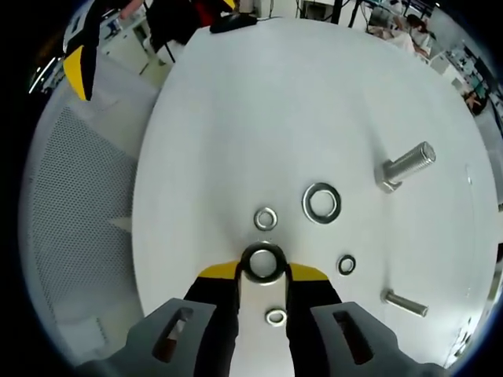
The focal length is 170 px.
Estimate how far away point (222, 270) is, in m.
0.087
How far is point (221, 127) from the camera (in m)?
0.154
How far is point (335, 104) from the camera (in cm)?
15.4
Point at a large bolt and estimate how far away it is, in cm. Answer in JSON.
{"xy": [390, 174], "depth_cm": 11.4}
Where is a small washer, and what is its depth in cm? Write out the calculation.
Position in the image: (264, 211)
Endpoints: (265, 206), (265, 230)
Size in the image = 230 − 206 = 24 px
True size ≈ 1.9 cm
Depth = focal length × true size / size in the image = 170 × 1.9 / 24 = 13.5 cm
